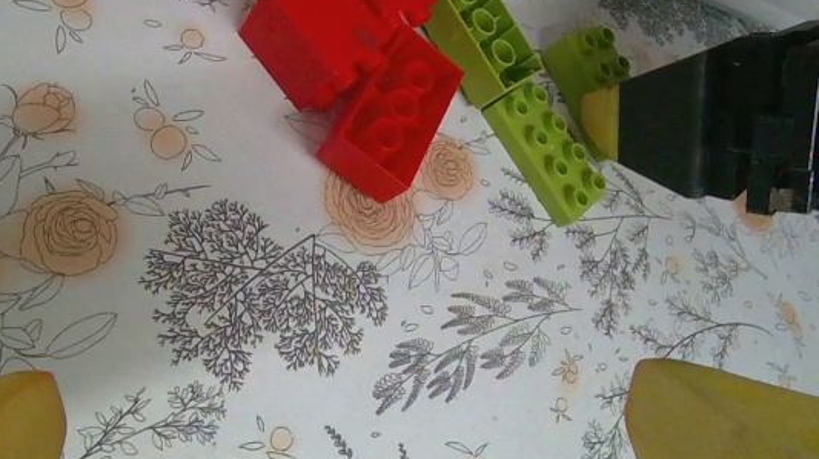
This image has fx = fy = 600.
The fingertips lie closer to one of the floral table cover at [83, 191] and the green brick at [550, 160]: the floral table cover.
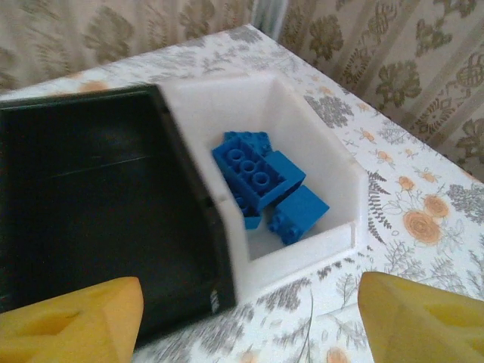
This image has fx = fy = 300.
The fingertips lie closer to one of the blue lego at [299, 211] and the floral table cover at [426, 240]: the blue lego.
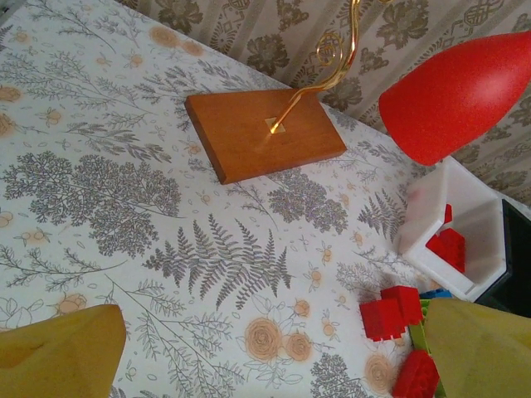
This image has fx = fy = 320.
The fingertips lie closer to one of the floral table cover at [238, 282] and the red plastic lego brick at [417, 381]: the floral table cover.
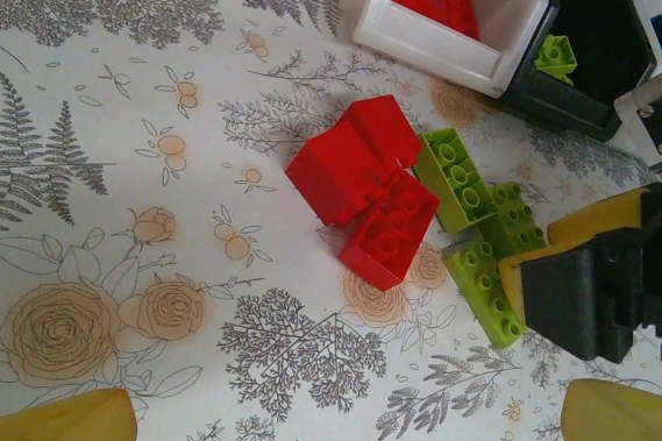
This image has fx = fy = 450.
The fingertips lie closer to one of the floral table cover at [147, 257] and the green brick at [472, 264]: the floral table cover.
